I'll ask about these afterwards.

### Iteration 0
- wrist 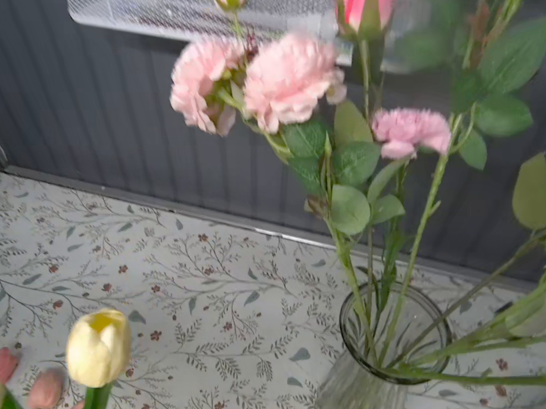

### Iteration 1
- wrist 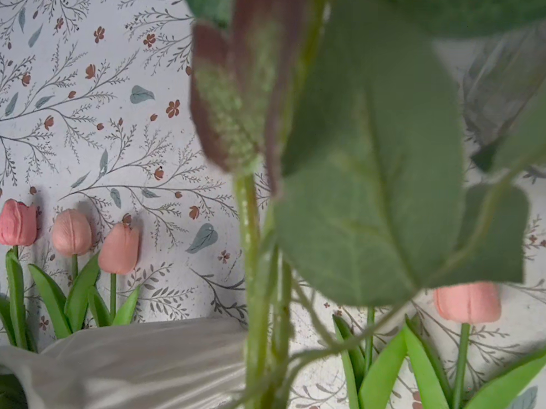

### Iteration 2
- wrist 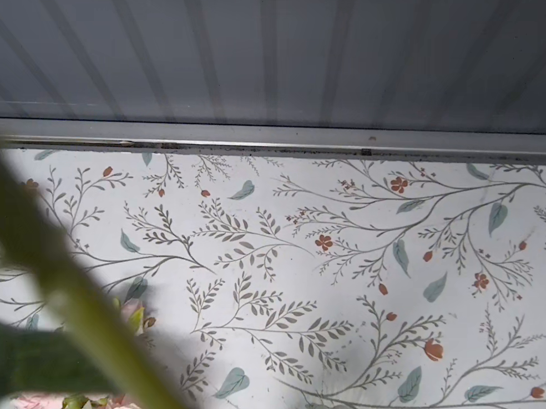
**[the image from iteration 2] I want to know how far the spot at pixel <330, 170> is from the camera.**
379 millimeters.

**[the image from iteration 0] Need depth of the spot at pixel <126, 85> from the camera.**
622 millimeters.

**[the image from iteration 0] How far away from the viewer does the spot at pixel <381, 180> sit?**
276 millimeters.

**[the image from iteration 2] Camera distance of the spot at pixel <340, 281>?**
336 millimeters.

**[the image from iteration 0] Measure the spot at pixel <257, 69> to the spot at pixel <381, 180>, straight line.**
114 millimeters.

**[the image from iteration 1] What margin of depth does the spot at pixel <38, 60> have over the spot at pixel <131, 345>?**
282 millimeters.

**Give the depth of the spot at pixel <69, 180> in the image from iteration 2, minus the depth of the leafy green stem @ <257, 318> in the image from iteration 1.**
295 millimeters.

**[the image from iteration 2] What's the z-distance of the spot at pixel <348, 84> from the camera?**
336 millimeters.

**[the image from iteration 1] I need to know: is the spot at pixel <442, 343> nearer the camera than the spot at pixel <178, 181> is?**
Yep.

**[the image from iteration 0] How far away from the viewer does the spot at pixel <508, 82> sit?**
284 millimeters.

